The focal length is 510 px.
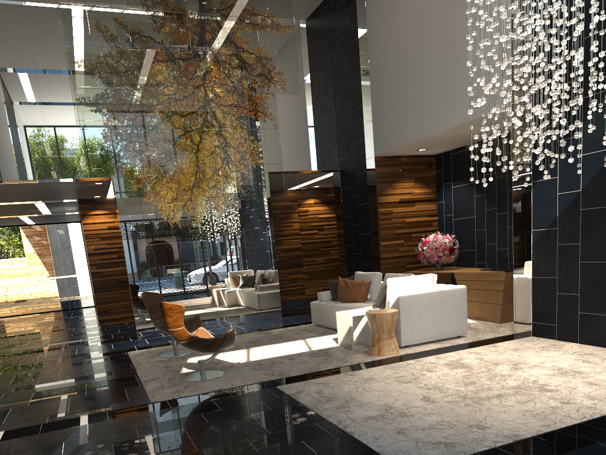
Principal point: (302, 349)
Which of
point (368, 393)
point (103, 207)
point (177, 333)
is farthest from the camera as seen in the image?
point (103, 207)

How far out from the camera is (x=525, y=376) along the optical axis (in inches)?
185

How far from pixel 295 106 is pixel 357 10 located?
6.12ft

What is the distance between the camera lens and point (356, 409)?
421 centimetres

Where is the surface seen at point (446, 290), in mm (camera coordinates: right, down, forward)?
(1815, -753, 6453)

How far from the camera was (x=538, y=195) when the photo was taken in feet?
19.6

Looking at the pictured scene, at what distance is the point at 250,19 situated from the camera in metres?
8.29

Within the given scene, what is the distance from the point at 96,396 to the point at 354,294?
13.7 feet

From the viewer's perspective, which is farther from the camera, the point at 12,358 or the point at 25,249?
the point at 25,249

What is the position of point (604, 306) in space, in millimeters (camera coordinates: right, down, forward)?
(3201, -463, 5417)

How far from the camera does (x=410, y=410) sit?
4.07 metres

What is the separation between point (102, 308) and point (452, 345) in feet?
27.7

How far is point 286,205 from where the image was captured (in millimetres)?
12985

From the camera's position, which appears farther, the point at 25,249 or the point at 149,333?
the point at 25,249

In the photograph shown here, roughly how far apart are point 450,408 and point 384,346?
2.07 meters

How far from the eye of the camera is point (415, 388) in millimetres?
4631

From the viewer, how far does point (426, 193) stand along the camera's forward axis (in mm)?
9532

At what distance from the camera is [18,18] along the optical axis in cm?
786

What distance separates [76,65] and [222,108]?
219cm

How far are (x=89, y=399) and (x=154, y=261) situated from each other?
172 inches

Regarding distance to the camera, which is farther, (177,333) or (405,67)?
(405,67)

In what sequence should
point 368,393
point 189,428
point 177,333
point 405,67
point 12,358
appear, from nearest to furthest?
point 189,428 → point 368,393 → point 177,333 → point 405,67 → point 12,358

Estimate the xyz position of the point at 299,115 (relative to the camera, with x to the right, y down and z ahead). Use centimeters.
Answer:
(-6, -450, 978)
